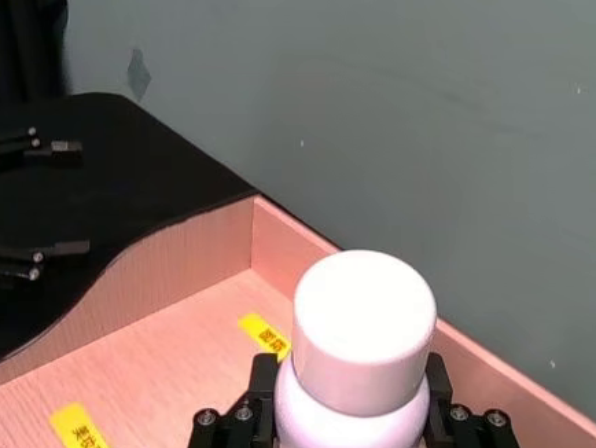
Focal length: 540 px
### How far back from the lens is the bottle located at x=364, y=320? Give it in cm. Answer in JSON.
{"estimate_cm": 12.6}

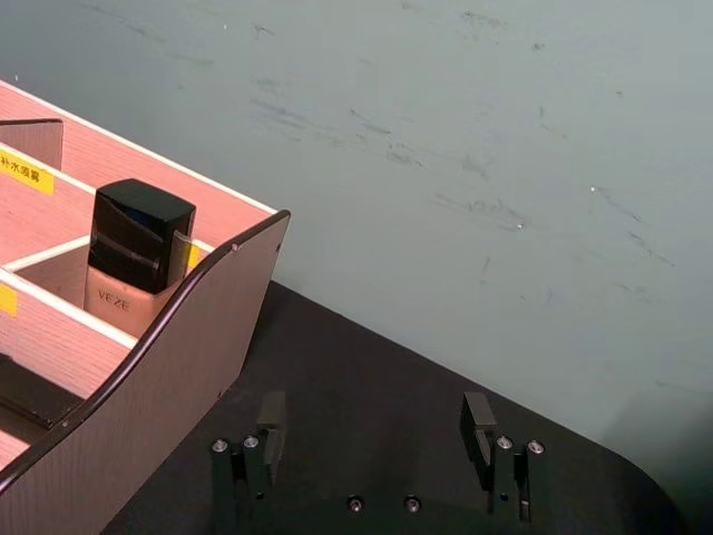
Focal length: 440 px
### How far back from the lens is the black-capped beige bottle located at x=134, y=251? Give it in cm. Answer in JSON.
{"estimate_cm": 19.9}

